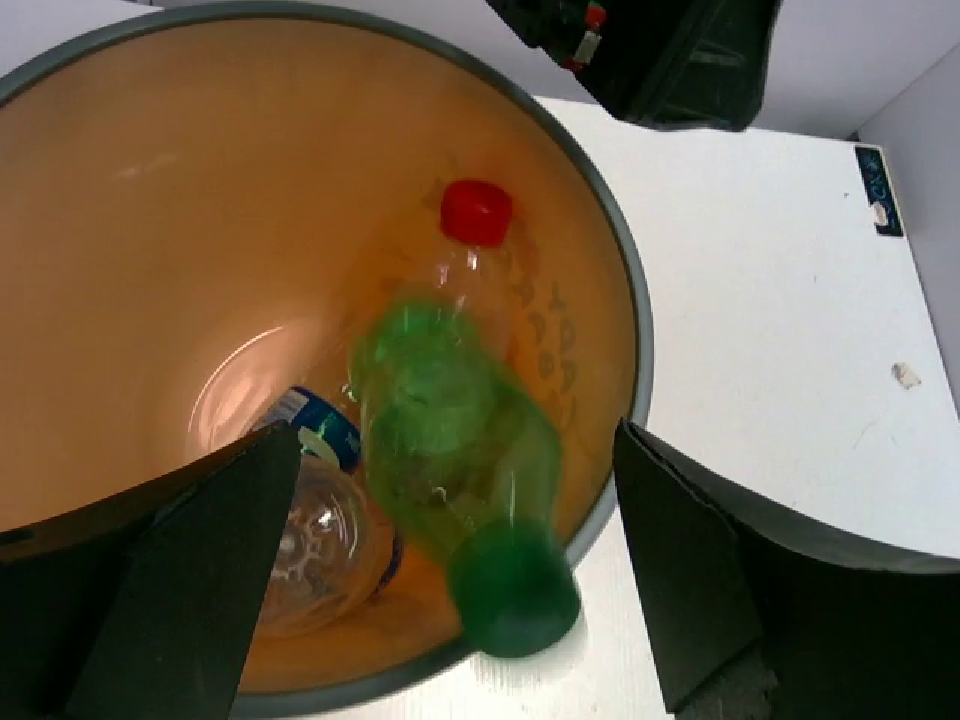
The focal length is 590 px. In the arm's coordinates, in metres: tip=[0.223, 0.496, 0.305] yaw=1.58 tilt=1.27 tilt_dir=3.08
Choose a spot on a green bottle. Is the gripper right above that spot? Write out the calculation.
Green bottle: at (461, 450)
Going straight down, the gripper lands at: (424, 473)
Offset right in the image ≈ 0.011 m
Offset up in the image ≈ 0.007 m
Image right, in the arm's axes = (cos(yaw), sin(yaw)) = (cos(1.58), sin(1.58)) = (-0.009, 1.000)
Image up, in the arm's axes = (-sin(yaw), cos(yaw)) = (-1.000, -0.009)
Move = offset right × image right + offset up × image up = 0.011 × (-0.009, 1.000) + 0.007 × (-1.000, -0.009) = (-0.007, 0.011) m
Target = tip + move = (0.223, 0.496) + (-0.007, 0.011) = (0.216, 0.507) m
Distance to move = √((-0.007)² + 0.011²) = 0.013 m
Lined up (within 0.02 m)? 0.013 < 0.02, so yes
